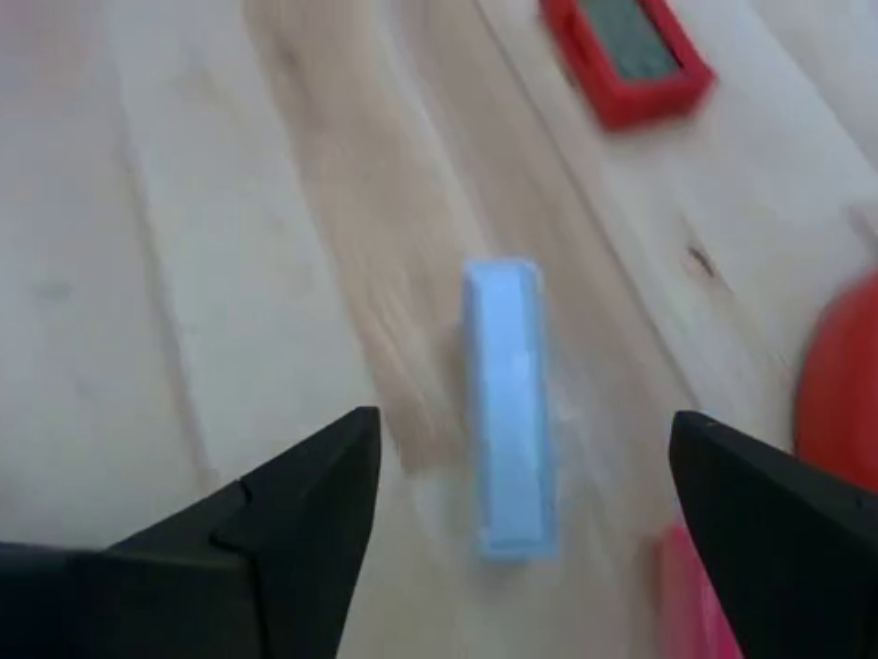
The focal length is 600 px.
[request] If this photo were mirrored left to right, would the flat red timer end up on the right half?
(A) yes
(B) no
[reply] B
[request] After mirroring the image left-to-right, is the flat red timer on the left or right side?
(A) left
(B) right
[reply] A
